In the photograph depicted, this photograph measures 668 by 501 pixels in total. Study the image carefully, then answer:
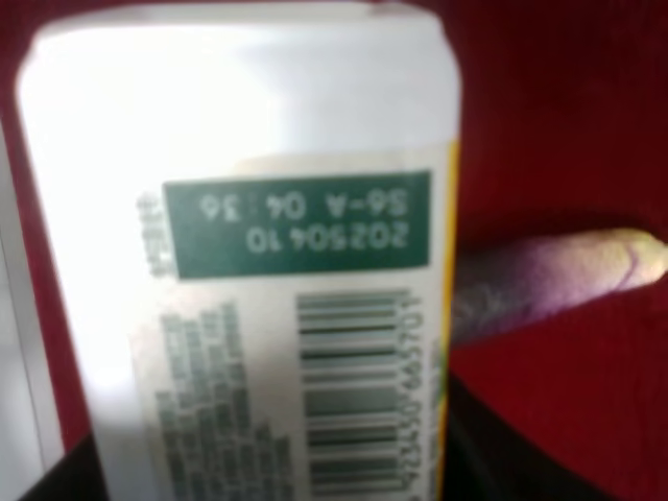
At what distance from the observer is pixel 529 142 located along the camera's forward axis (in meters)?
0.28

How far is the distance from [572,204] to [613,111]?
1.78 inches

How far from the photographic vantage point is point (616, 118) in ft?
0.94

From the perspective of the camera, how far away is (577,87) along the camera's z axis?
28.5 cm

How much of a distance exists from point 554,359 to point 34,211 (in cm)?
24.1

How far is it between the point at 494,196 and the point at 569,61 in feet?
0.22

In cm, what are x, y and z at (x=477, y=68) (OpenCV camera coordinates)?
(6.0, -8.6, 28.4)

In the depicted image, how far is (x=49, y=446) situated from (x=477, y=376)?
19.3 cm

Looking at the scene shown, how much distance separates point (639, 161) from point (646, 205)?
2.0 cm

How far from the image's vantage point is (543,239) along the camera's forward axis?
0.27 meters

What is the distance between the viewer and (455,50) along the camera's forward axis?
0.28 metres

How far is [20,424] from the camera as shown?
28.6cm

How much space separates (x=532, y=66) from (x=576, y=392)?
14.6 centimetres

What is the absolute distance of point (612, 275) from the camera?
10.33 inches

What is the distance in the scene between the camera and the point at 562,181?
0.931ft

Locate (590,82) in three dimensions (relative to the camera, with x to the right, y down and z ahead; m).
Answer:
(0.110, -0.080, 0.285)

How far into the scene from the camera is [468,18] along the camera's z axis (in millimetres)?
284

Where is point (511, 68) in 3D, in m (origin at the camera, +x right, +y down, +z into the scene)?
(0.076, -0.086, 0.284)
